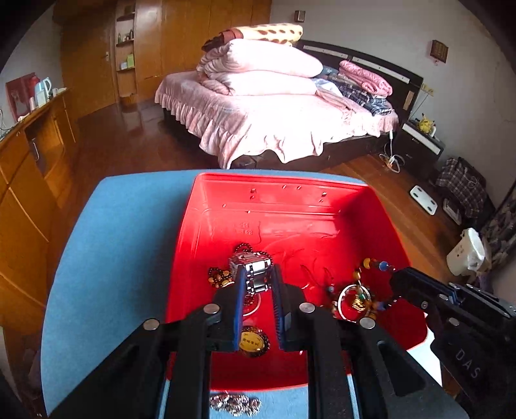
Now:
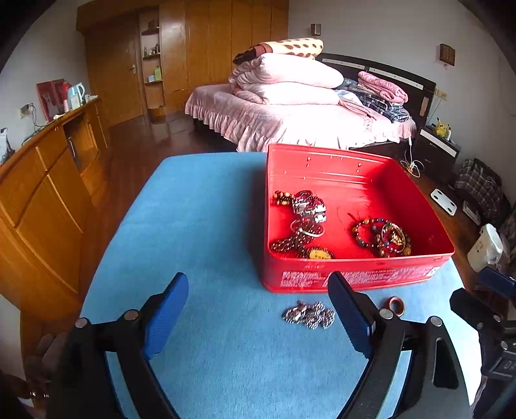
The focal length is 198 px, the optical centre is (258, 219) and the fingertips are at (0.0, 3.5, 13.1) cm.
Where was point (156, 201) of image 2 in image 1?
[86, 243]
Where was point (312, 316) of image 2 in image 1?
[234, 407]
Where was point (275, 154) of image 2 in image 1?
[210, 185]
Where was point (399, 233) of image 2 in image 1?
[363, 295]
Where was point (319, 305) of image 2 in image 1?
[242, 396]
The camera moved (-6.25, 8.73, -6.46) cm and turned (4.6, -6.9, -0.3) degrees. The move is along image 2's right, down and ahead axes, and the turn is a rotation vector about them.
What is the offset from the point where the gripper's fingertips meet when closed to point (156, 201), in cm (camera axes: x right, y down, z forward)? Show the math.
Match in image 1: (86, 243)
Lens distortion: too large to triangulate
Estimated depth ≈ 30.6 cm
Right of the camera ≈ -17.4 cm
Down from the camera ≈ -3.1 cm
From the fingertips = (right, down, depth) − fingertips = (-17.4, -3.1, 30.6) − (0.0, 3.5, 13.1) = (-17.4, -6.6, 17.5) cm
Between the fingers? no
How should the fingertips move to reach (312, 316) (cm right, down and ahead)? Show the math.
Match in image 1: (234, 407)
Lens distortion: too large to triangulate
Estimated depth ≈ 17.7 cm
Right of the camera ≈ 5.5 cm
Down from the camera ≈ 9.7 cm
From the fingertips = (right, down, depth) − fingertips = (5.5, 9.7, 17.7) − (0.0, 3.5, 13.1) = (5.5, 6.2, 4.6) cm
Between the fingers? no
